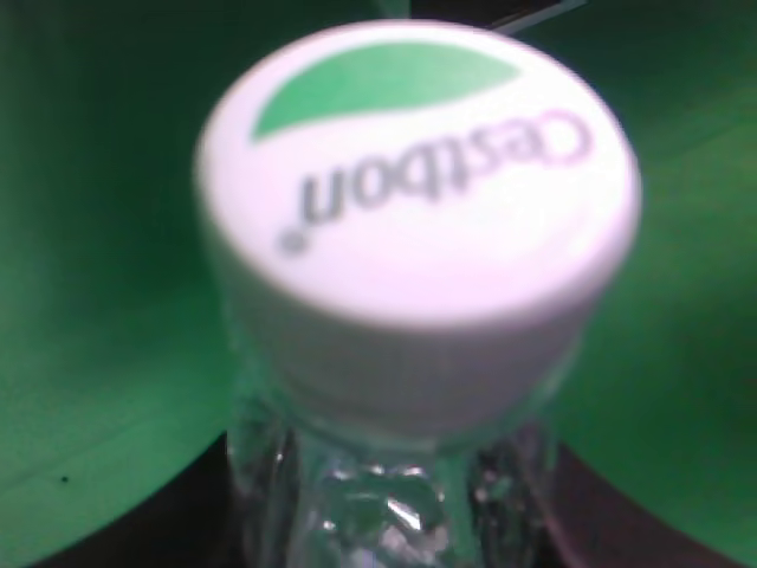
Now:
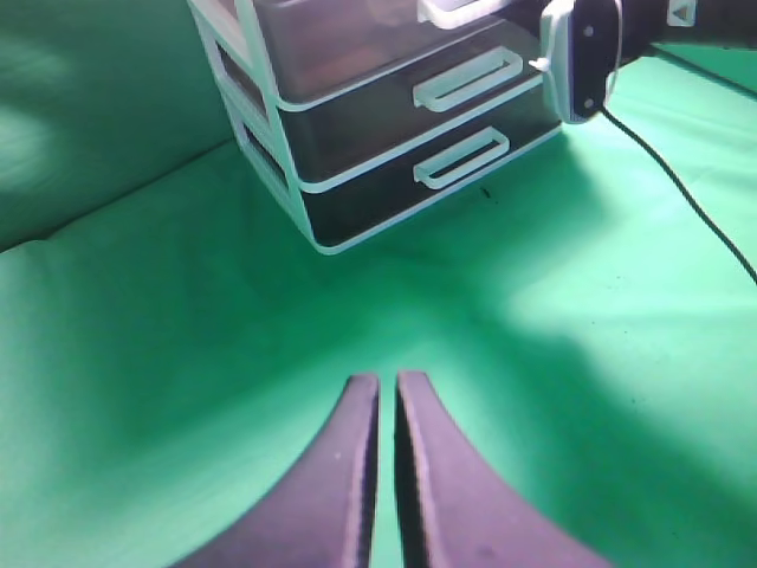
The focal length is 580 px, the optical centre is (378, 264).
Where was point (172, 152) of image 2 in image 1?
out of view
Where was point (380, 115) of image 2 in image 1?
out of view
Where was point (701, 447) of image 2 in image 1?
out of view
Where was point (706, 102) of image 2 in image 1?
out of view
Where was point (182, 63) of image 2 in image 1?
out of view
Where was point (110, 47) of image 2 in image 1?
out of view
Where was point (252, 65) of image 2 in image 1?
out of view
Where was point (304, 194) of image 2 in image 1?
out of view
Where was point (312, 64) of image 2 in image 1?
out of view
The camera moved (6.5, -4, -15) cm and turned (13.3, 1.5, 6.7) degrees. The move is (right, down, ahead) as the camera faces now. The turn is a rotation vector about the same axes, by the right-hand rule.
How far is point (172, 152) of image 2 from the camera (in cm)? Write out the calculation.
In image 1: out of view, so can't triangulate
Depth ~ 70.5 cm
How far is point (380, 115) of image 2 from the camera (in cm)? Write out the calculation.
In image 1: out of view, so can't triangulate
Depth ~ 53.2 cm
